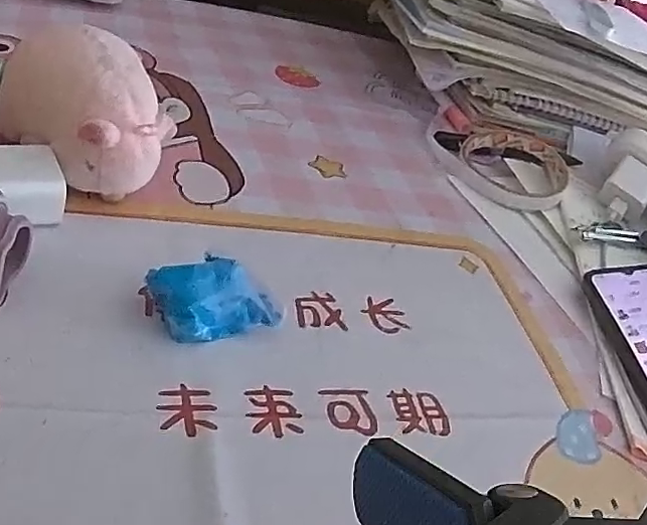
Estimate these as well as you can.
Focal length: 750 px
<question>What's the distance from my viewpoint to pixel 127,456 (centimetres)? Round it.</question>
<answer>Roughly 26 centimetres</answer>
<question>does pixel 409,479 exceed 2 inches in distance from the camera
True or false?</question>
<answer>True</answer>
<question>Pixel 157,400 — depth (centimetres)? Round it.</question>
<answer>Roughly 29 centimetres</answer>
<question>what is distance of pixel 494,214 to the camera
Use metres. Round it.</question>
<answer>Roughly 0.51 metres</answer>
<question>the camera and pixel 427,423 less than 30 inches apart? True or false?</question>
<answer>True</answer>
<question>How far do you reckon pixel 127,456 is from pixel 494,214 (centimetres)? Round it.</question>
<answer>Roughly 33 centimetres</answer>
